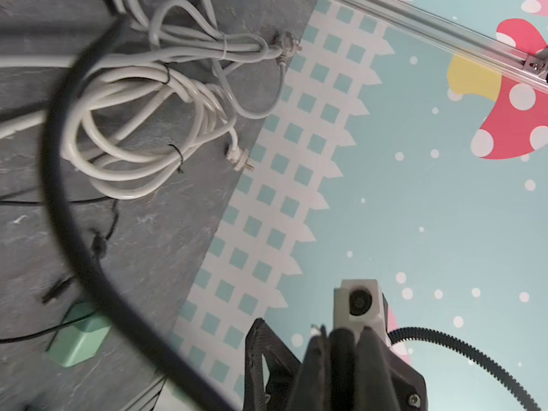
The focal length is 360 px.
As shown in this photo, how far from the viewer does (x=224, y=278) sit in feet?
2.373

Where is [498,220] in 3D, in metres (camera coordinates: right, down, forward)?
(0.397, 0.027, 0.590)

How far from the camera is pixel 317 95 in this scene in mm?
677

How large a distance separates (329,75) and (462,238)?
1.228 ft

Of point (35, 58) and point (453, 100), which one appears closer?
point (35, 58)

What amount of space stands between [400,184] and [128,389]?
518 millimetres

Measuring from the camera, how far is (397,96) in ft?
2.090

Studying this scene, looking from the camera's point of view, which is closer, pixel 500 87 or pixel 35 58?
pixel 35 58

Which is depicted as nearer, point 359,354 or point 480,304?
point 359,354

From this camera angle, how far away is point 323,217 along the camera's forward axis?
2.207 ft

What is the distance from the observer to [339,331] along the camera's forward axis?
0.097 m

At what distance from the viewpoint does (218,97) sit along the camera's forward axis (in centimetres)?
42.7

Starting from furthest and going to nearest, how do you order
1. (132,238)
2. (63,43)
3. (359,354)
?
(132,238) > (63,43) > (359,354)

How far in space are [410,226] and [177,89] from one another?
464 mm

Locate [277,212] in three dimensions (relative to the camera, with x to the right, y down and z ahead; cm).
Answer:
(1.2, 0.9, 69.7)

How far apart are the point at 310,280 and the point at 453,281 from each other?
0.830 ft

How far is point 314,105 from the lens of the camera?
2.226 feet

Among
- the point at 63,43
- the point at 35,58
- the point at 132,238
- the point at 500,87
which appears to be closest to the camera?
the point at 35,58

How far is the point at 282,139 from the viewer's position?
2.280 ft

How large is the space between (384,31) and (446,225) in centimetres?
36.2

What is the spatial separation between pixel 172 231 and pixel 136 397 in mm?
300

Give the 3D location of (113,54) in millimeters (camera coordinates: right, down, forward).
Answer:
(-110, -101, 270)

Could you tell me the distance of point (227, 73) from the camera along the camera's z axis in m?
0.439
